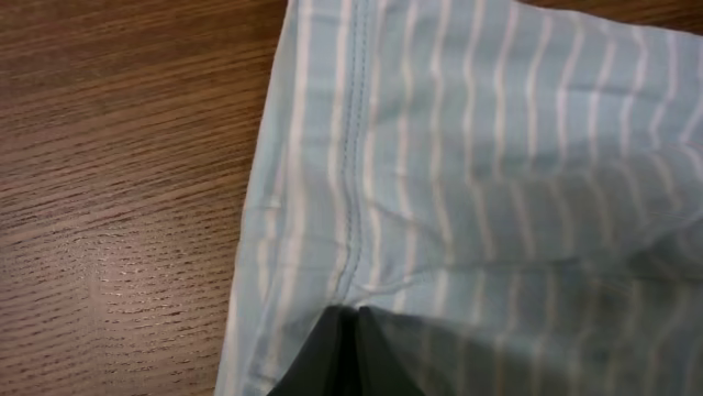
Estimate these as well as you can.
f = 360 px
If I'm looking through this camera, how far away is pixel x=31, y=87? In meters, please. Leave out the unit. 0.115
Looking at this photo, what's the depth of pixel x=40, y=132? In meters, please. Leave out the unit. 0.112
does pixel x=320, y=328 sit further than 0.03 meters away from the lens yes
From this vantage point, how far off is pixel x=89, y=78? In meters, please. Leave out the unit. 0.115
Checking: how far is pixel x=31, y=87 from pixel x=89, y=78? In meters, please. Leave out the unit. 0.019
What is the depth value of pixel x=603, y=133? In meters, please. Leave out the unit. 0.111
